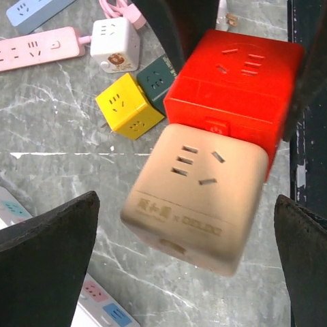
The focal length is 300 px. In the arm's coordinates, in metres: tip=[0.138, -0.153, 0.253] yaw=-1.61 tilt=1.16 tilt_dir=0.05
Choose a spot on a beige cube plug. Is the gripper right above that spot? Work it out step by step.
Beige cube plug: at (195, 195)
Going straight down, the gripper lands at: (186, 199)
Error right in the picture ≈ 0.009 m
Error up in the picture ≈ -0.001 m
Picture right, in the arm's axes = (cos(yaw), sin(yaw)) = (cos(-1.61), sin(-1.61)) = (-0.039, -0.999)
Picture up, in the arm's axes = (-sin(yaw), cos(yaw)) = (0.999, -0.039)
Move = error right · picture right + error up · picture up = 0.009 · (-0.039, -0.999) + (-0.001) · (0.999, -0.039) = (-0.001, -0.009) m
New position = tip + move = (0.138, -0.153) + (-0.001, -0.009) = (0.137, -0.162) m
Length of the move = √((-0.001)² + (-0.009)²) = 0.009 m
Lined up (within 0.02 m)? 0.009 < 0.02, so yes
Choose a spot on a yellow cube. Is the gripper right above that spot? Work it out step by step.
Yellow cube: at (127, 106)
Going straight down, the gripper lands at: (186, 199)
Error right in the picture ≈ -0.124 m
Error up in the picture ≈ 0.149 m
Picture right, in the arm's axes = (cos(yaw), sin(yaw)) = (cos(-1.61), sin(-1.61)) = (-0.039, -0.999)
Picture up, in the arm's axes = (-sin(yaw), cos(yaw)) = (0.999, -0.039)
Move = error right · picture right + error up · picture up = -0.124 · (-0.039, -0.999) + 0.149 · (0.999, -0.039) = (0.154, 0.118) m
New position = tip + move = (0.138, -0.153) + (0.154, 0.118) = (0.292, -0.035) m
Length of the move = √(0.154² + 0.118²) = 0.194 m
Lined up (within 0.02 m)? 0.194 ≥ 0.02, so no
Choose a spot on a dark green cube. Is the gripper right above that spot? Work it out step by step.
Dark green cube: at (157, 78)
Going straight down, the gripper lands at: (186, 199)
Error right in the picture ≈ -0.087 m
Error up in the picture ≈ 0.188 m
Picture right, in the arm's axes = (cos(yaw), sin(yaw)) = (cos(-1.61), sin(-1.61)) = (-0.039, -0.999)
Picture up, in the arm's axes = (-sin(yaw), cos(yaw)) = (0.999, -0.039)
Move = error right · picture right + error up · picture up = -0.087 · (-0.039, -0.999) + 0.188 · (0.999, -0.039) = (0.191, 0.080) m
New position = tip + move = (0.138, -0.153) + (0.191, 0.080) = (0.329, -0.073) m
Length of the move = √(0.191² + 0.080²) = 0.207 m
Lined up (within 0.02 m)? 0.207 ≥ 0.02, so no
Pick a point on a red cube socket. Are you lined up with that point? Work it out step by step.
Red cube socket: at (233, 85)
Going straight down, the gripper lands at: (186, 199)
Error right in the picture ≈ 0.026 m
Error up in the picture ≈ 0.054 m
Picture right, in the arm's axes = (cos(yaw), sin(yaw)) = (cos(-1.61), sin(-1.61)) = (-0.039, -0.999)
Picture up, in the arm's axes = (-sin(yaw), cos(yaw)) = (0.999, -0.039)
Move = error right · picture right + error up · picture up = 0.026 · (-0.039, -0.999) + 0.054 · (0.999, -0.039) = (0.053, -0.028) m
New position = tip + move = (0.138, -0.153) + (0.053, -0.028) = (0.191, -0.181) m
Length of the move = √(0.053² + (-0.028)²) = 0.060 m
Lined up (within 0.02 m)? 0.060 ≥ 0.02, so no
